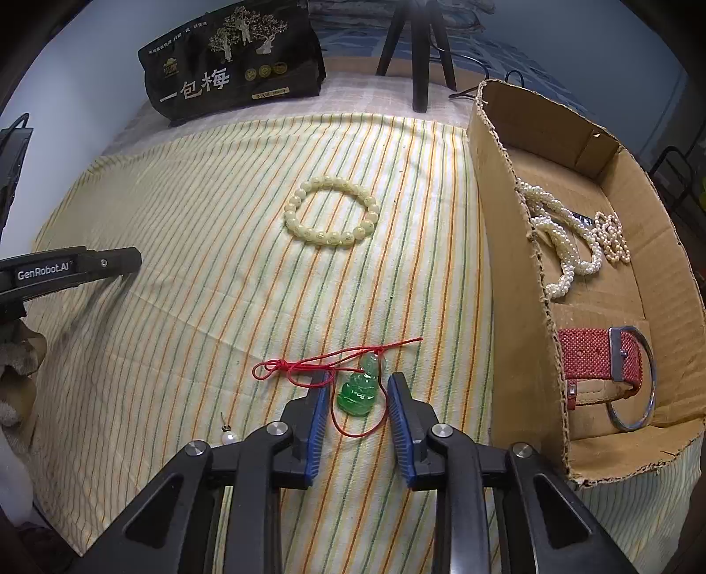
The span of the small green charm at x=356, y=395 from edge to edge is 0.6 inches.
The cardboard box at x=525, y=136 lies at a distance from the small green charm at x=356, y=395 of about 10.0 inches.
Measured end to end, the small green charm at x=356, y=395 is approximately 1.2 inches.
